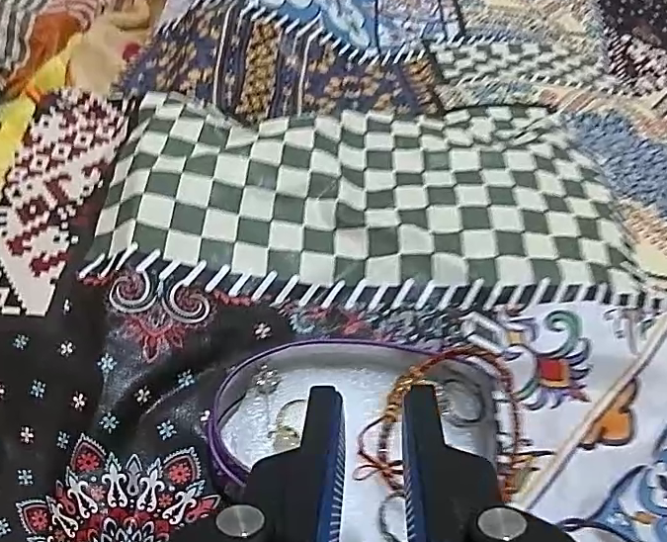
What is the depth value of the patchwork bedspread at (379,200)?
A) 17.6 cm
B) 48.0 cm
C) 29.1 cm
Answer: C
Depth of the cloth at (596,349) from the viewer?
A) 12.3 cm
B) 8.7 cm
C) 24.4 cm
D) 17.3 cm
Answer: C
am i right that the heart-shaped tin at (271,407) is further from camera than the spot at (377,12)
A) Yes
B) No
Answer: B
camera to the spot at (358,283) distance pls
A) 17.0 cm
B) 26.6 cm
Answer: B
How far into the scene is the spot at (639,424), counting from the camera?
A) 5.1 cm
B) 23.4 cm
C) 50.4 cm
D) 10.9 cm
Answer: B
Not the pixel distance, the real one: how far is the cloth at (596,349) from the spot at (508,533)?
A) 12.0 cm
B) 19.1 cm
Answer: B
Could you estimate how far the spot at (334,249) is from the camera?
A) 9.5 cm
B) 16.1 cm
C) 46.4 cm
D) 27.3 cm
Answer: D
